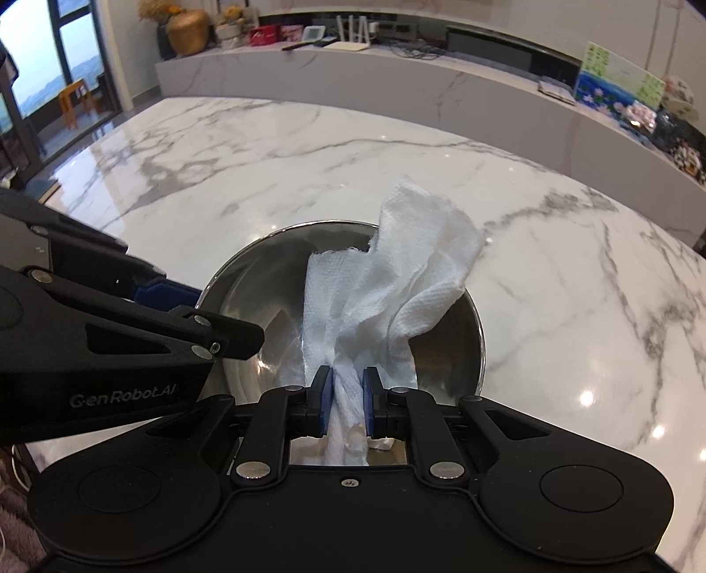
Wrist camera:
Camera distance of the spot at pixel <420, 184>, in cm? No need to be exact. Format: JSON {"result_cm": 33}
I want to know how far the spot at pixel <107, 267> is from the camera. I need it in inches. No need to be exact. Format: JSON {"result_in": 4}
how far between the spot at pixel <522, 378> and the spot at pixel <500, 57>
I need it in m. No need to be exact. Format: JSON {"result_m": 1.57}
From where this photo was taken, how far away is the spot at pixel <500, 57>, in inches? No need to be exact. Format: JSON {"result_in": 43}
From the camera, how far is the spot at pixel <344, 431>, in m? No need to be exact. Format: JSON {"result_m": 0.13}
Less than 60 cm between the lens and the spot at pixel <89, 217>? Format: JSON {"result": true}
